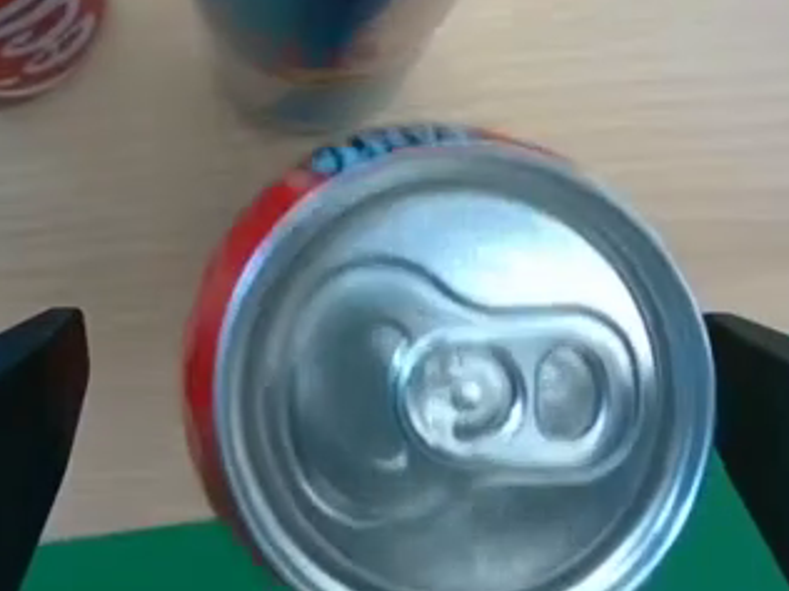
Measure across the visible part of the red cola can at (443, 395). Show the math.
Actual span ≈ 5.5 cm
Edge pixels: (292, 585), (607, 192)
Apparent span = √((607 − 292)² + (585 − 192)²) = 504 px
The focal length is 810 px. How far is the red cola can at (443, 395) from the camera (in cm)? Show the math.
Distance from the camera = focal length × actual span / apparent span = 810 × 5.5 / 504 = 8.8 cm
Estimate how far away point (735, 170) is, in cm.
22.5
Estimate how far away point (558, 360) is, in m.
0.090
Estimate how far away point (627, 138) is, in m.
0.225
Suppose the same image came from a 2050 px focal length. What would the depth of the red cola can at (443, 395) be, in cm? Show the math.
Distance from the camera = focal length × actual span / apparent span = 2050 × 5.5 / 504 = 22.4 cm
